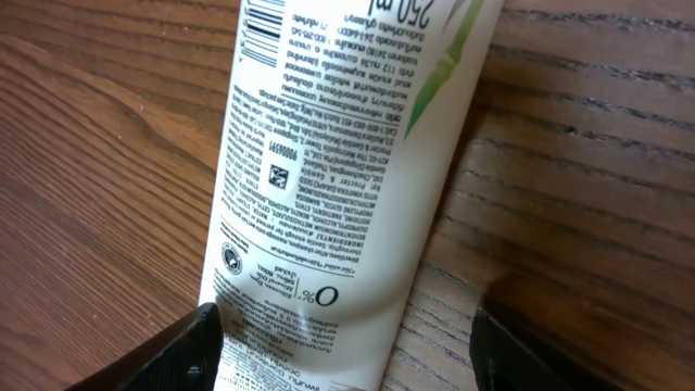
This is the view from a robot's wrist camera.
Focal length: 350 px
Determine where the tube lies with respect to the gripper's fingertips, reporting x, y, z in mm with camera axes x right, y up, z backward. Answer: (2, 55, 34)
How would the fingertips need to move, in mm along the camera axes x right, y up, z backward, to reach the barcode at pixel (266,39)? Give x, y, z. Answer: (-14, 62, 33)
